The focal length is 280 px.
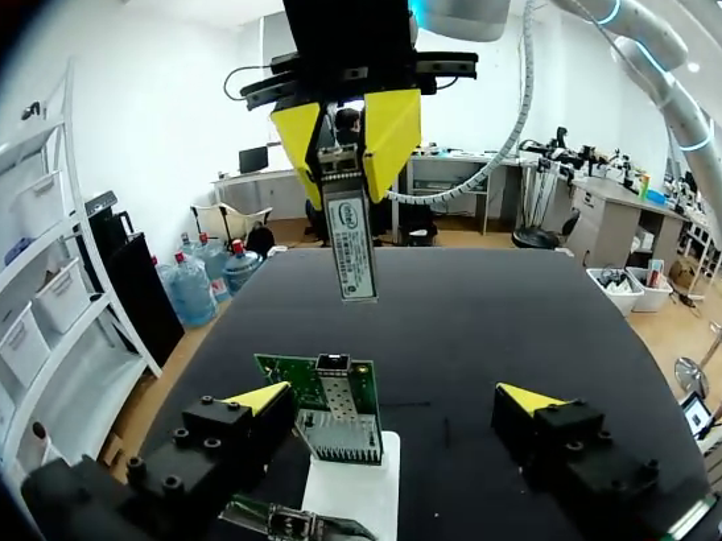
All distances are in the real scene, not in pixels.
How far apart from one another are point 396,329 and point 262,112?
10.140ft

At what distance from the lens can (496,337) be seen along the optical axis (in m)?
0.33

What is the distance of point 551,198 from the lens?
179.8cm

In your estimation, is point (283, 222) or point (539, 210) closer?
point (539, 210)

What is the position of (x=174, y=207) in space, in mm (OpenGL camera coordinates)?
(-1558, 533, -1893)

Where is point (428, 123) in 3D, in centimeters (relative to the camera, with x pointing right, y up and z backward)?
(62.1, 146.0, -240.5)

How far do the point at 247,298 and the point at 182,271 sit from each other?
1333 millimetres

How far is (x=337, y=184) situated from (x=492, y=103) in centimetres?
291.1

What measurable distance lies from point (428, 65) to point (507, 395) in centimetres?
18.2

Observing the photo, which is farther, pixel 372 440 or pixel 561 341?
pixel 561 341

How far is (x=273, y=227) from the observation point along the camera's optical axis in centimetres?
306.8

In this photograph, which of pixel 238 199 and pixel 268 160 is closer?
pixel 268 160

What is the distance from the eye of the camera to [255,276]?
530 mm

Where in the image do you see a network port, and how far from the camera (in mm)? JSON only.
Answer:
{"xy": [334, 407], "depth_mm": 144}

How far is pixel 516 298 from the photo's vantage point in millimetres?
393

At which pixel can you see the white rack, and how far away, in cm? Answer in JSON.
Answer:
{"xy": [354, 490], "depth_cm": 17.9}

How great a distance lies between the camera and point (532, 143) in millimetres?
1851

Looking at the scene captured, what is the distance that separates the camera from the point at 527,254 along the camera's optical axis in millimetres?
514

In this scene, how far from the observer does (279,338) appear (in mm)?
370
